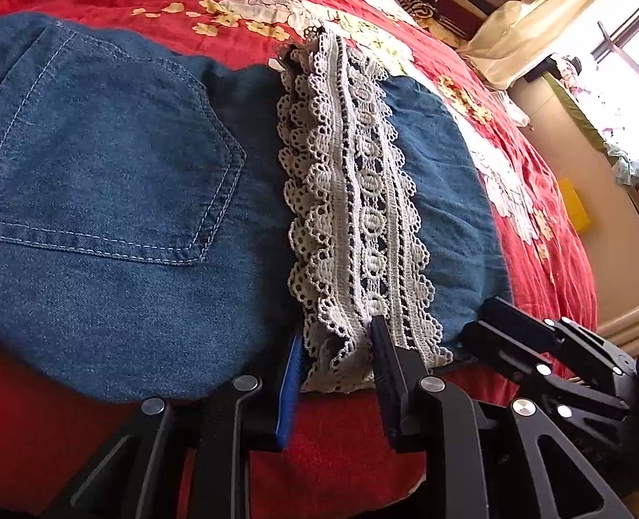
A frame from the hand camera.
1. So how far away from us is the point at 531,200 in this picture?
A. 55.1 cm
B. 95.8 cm
C. 166.6 cm
D. 31.7 cm
D.
2. Of the point at 164,156 and the point at 478,44, which is a longer way from the camera?
A. the point at 478,44
B. the point at 164,156
A.
3. I'm trying to figure out if the point at 387,349 or the point at 278,83 is closer to the camera. Which?
A. the point at 278,83
B. the point at 387,349
B.
4. So how far is the point at 531,200 from the point at 281,270?
A. 8.1 cm
B. 17.0 cm
C. 35.7 cm
D. 3.9 cm
C.
5. What's the depth of the point at 491,26 in this frame?
A. 43.9 cm
B. 116.7 cm
C. 190.1 cm
D. 71.6 cm
B.
6. Depth reading at the point at 281,270?
A. 11.7 cm
B. 16.9 cm
A.
7. How far is the point at 491,26 located from the point at 478,44?
A. 16.5 cm
B. 24.3 cm
A.
